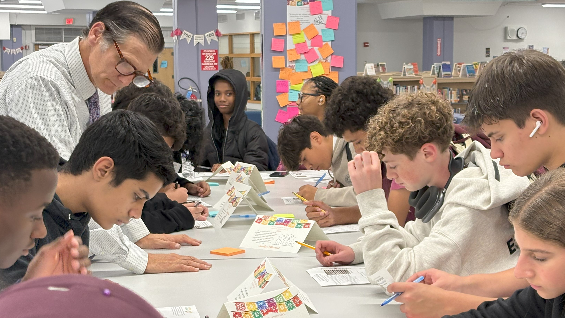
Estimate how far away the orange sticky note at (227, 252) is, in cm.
255.9
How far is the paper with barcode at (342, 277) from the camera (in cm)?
220.9
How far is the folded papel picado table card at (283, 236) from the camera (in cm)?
271.3
